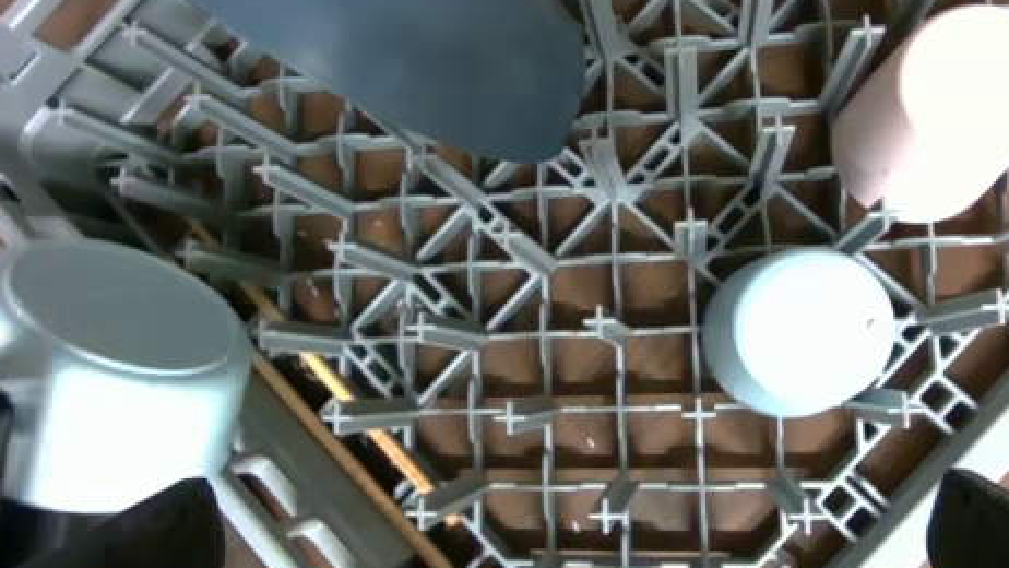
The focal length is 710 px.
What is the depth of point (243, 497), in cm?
29.5
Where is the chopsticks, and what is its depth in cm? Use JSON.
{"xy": [339, 453], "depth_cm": 36.8}
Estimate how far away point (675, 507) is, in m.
0.35
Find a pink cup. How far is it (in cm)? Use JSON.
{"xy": [948, 112], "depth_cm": 26.1}
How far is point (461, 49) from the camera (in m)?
0.24
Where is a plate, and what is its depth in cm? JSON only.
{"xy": [361, 16], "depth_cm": 22.0}
